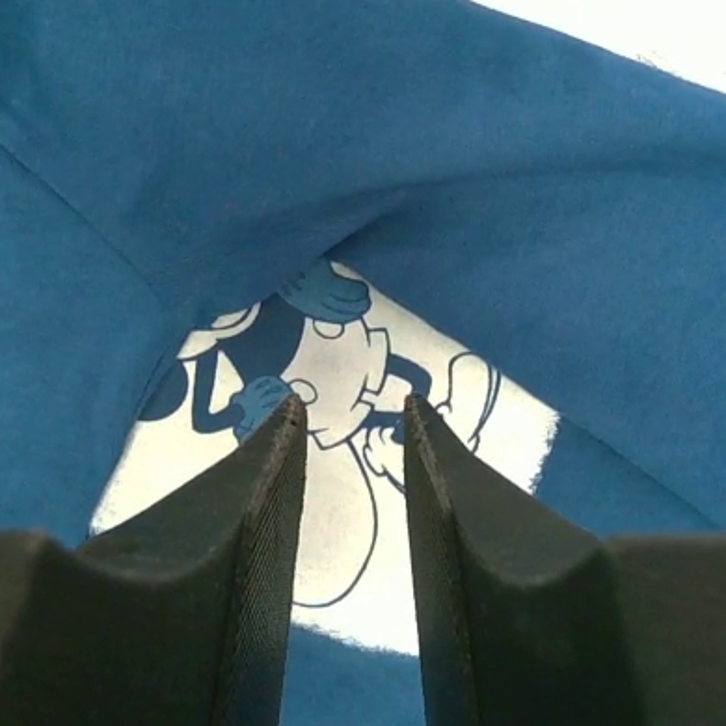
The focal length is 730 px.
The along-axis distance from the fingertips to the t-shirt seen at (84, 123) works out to 10 cm.
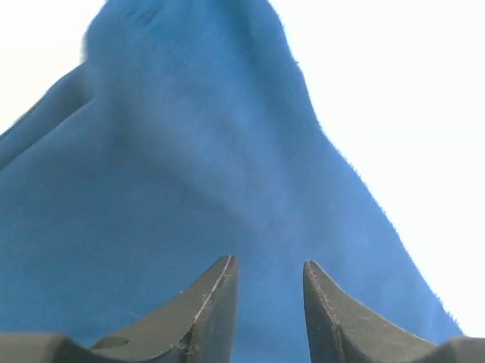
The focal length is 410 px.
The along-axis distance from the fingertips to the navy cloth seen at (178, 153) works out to 5 cm.
